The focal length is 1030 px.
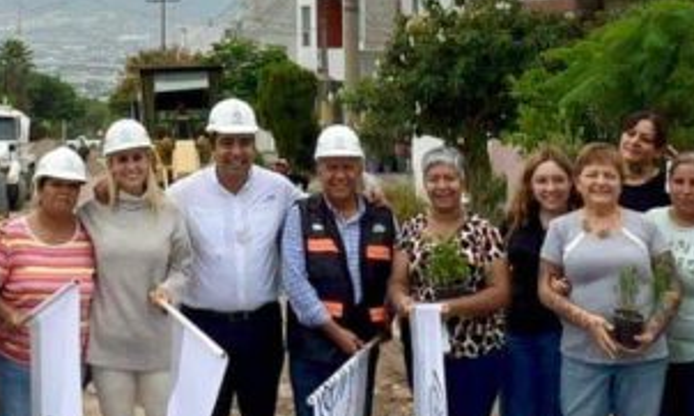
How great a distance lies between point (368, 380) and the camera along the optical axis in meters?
4.20

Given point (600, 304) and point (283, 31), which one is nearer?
point (600, 304)

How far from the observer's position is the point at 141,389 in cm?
411

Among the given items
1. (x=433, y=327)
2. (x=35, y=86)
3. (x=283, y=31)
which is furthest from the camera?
(x=35, y=86)

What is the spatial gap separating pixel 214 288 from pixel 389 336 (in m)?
0.74

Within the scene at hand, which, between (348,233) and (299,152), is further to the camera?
(299,152)

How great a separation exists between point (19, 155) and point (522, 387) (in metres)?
23.4

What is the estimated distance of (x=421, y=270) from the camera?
4.09m

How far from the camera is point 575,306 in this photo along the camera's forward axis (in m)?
3.96

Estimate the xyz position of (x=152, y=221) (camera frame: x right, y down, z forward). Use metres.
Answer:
(-0.77, 0.05, 4.06)

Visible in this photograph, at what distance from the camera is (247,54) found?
46.0m

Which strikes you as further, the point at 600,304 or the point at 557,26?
the point at 557,26

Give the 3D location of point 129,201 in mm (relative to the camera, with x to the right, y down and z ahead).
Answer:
(-860, -28, 4066)

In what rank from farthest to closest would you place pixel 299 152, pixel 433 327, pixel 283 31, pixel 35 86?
pixel 35 86, pixel 283 31, pixel 299 152, pixel 433 327

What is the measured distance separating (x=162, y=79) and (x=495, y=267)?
21431 mm

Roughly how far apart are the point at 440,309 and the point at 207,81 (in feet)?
71.0

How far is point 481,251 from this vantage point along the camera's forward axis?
4072 mm

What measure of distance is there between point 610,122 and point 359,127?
12870 mm

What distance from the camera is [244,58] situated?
45637 mm

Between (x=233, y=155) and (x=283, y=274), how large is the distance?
1.75ft

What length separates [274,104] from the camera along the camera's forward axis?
87.8ft

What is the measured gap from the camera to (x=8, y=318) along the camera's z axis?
3.81m

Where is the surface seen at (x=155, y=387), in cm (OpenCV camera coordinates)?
(-76, 71, 407)
